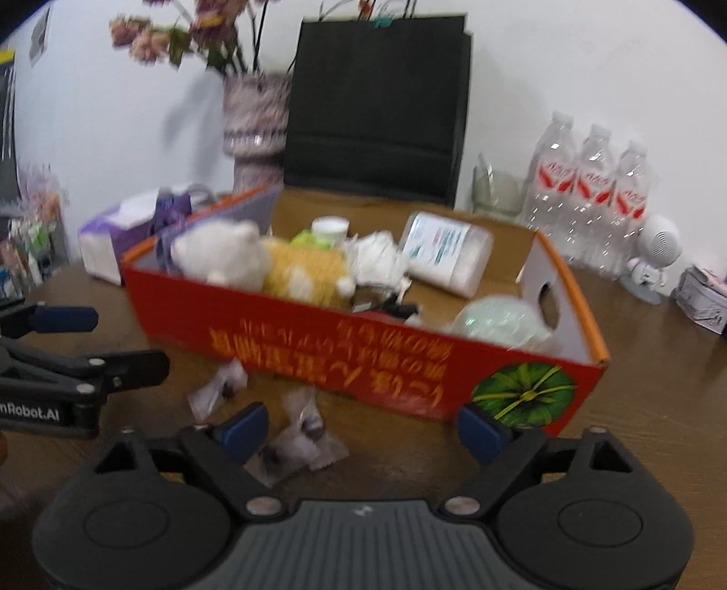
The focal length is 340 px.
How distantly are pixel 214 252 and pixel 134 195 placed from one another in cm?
93.5

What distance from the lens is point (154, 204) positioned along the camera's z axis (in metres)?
0.310

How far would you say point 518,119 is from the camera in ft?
1.318

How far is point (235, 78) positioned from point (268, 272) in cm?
41.9

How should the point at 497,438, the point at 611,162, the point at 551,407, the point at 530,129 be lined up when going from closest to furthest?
the point at 497,438 → the point at 551,407 → the point at 611,162 → the point at 530,129

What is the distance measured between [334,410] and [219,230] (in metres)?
0.132

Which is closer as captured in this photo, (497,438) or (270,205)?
(497,438)

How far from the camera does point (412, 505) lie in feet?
0.185

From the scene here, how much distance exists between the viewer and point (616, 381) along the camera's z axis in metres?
0.238

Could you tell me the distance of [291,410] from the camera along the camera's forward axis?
7.30 inches

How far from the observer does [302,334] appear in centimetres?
18.2

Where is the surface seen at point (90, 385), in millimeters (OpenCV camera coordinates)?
(-103, 22, 94)

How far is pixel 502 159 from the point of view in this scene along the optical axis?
449 millimetres

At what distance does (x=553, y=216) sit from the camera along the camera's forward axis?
42.1 centimetres

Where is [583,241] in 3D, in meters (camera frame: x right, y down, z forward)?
(0.333, -0.132, 0.424)

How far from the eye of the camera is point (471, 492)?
0.199 ft

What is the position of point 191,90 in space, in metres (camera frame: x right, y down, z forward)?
(-0.401, -0.550, 0.559)

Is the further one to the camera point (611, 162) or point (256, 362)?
point (611, 162)

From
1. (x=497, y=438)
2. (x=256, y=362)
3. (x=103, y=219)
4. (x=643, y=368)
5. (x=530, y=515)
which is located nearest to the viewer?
(x=530, y=515)

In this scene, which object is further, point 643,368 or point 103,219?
point 103,219

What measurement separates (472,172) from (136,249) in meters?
0.447

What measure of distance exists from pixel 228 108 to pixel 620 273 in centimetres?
68.9

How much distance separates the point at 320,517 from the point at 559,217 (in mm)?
508
